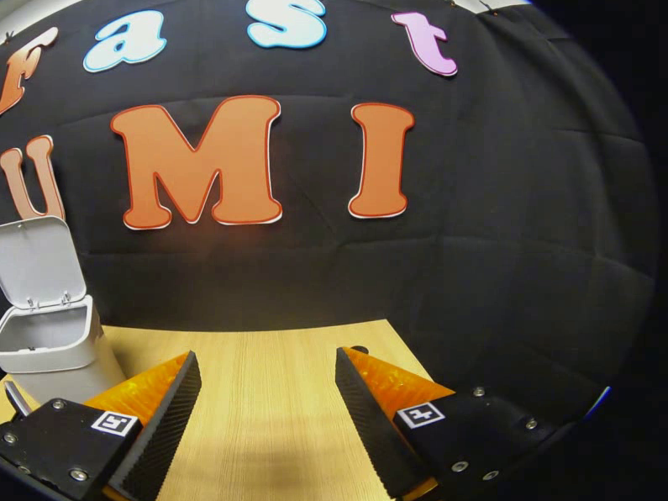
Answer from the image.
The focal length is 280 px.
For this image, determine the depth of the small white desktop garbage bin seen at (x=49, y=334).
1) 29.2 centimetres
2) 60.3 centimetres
1
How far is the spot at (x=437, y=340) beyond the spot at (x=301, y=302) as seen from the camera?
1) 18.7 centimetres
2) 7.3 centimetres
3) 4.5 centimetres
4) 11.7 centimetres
1
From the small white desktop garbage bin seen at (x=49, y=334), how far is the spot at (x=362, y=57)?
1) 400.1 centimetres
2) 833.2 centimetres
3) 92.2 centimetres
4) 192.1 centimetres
3
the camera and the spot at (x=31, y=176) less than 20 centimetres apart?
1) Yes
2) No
2
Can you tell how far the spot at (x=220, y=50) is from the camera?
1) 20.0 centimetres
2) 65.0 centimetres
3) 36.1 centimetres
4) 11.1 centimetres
3
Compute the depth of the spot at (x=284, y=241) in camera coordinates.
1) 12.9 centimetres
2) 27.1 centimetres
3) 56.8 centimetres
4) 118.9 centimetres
3
